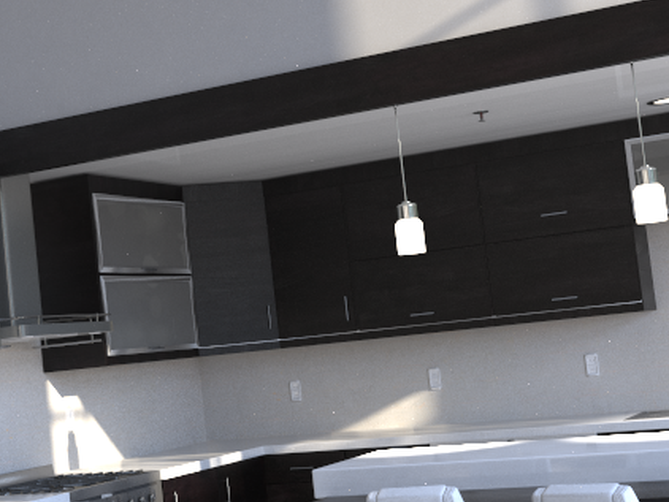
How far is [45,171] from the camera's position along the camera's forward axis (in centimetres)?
636

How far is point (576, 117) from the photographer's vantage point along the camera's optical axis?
6614 millimetres

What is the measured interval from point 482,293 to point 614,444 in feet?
8.49

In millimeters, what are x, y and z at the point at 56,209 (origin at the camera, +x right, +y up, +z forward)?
(-1318, 195, 6577)

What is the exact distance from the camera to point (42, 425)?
21.4 ft

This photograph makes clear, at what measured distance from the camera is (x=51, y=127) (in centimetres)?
568

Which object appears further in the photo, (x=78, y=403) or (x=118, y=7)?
(x=78, y=403)

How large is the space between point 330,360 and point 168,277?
1134mm

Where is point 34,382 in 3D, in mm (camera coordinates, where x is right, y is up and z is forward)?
(-1410, -619, 6511)

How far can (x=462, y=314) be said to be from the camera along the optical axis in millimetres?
7113

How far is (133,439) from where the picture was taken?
7.28 m

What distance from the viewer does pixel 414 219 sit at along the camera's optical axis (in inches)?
204

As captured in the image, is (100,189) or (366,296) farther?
(366,296)

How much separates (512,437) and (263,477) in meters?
1.31

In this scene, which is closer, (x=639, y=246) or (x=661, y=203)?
(x=661, y=203)

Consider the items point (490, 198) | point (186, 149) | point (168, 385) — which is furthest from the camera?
point (168, 385)

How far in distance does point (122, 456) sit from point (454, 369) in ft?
5.87

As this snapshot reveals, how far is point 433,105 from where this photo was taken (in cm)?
578

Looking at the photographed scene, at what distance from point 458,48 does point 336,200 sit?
243 centimetres

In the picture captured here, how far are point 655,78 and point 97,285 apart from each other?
263 centimetres

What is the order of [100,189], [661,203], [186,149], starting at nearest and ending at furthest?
[661,203]
[186,149]
[100,189]

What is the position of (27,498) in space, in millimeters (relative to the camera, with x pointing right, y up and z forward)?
(-1194, -965, 5399)

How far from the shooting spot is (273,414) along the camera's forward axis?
7.86m
